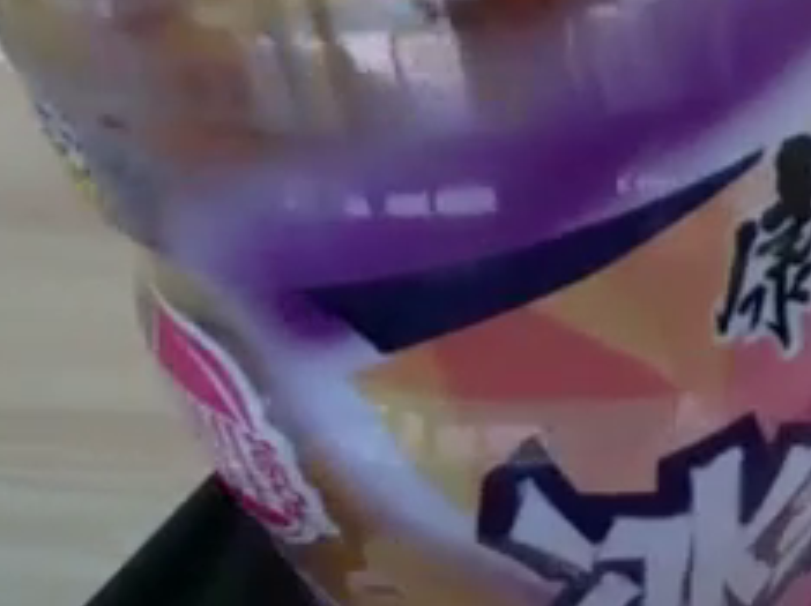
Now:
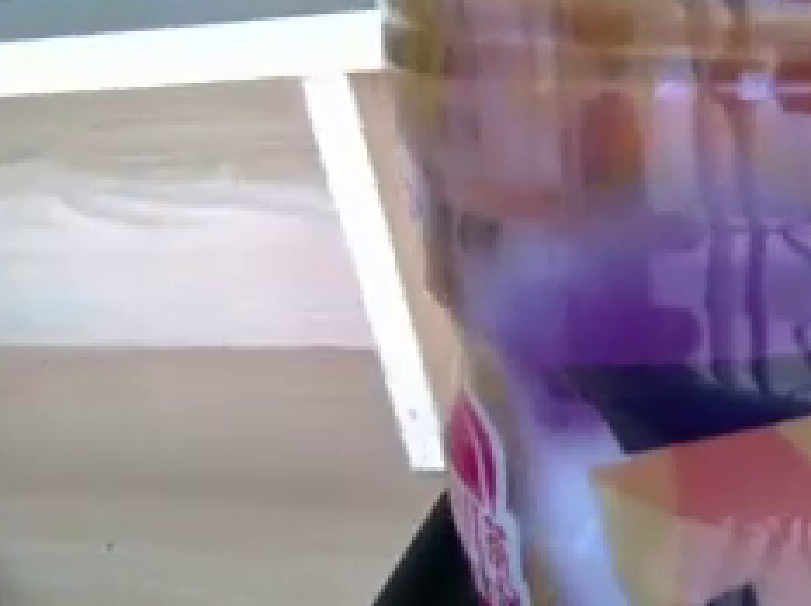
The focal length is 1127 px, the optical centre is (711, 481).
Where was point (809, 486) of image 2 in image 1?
moved
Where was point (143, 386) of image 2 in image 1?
out of view
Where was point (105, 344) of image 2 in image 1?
out of view
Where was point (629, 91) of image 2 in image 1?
moved
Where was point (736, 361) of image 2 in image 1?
moved
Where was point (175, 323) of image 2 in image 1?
out of view
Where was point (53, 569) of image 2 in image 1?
out of view
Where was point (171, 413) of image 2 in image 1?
out of view
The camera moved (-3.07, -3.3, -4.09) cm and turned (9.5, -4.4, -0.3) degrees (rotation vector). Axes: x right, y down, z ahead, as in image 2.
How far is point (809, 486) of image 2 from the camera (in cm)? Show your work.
Same point in image 1: it moved, so can't triangulate
Depth: about 6.5 cm
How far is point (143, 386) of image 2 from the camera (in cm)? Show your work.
Same point in image 1: out of view, so can't triangulate
Depth: about 55.5 cm
